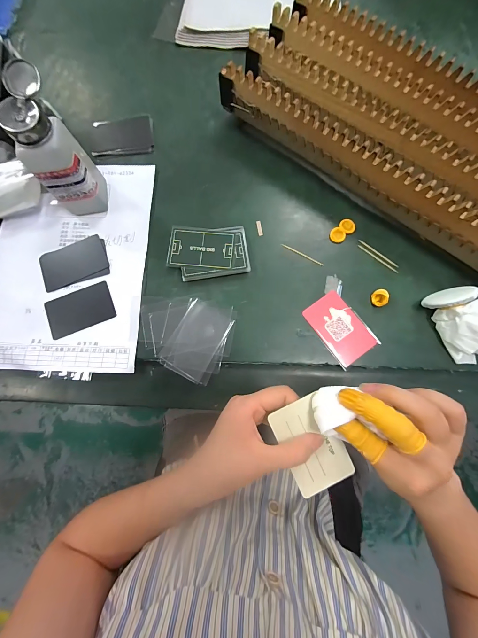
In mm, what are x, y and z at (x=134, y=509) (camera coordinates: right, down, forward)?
(-104, 189, 262)

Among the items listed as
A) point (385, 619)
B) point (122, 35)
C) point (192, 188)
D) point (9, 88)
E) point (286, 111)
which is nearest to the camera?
point (385, 619)

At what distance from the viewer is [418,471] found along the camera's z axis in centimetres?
19.3

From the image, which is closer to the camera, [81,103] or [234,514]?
[234,514]

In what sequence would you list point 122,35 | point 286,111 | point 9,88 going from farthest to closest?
point 122,35 > point 286,111 > point 9,88

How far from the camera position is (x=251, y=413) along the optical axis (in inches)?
9.00

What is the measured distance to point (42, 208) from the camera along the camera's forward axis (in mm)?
367

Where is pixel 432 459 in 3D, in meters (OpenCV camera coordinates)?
(0.141, 0.103, 0.192)

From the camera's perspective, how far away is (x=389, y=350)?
0.329m

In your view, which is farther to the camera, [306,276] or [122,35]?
[122,35]

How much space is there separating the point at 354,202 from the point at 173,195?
0.830 ft

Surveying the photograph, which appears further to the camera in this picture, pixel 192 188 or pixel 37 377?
pixel 192 188

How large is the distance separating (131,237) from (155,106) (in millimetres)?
222

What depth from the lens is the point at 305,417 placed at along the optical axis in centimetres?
23.5

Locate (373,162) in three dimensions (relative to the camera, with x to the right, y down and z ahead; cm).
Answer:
(15.6, -18.2, 30.5)

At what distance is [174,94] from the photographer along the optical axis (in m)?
0.413

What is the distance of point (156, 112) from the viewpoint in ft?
1.326

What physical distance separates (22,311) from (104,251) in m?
0.126

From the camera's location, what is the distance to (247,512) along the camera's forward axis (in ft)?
0.889

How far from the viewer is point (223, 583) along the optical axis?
0.680ft

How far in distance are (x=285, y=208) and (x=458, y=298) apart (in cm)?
23.8

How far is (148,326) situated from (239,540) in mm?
244

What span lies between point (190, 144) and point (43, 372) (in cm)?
37.0
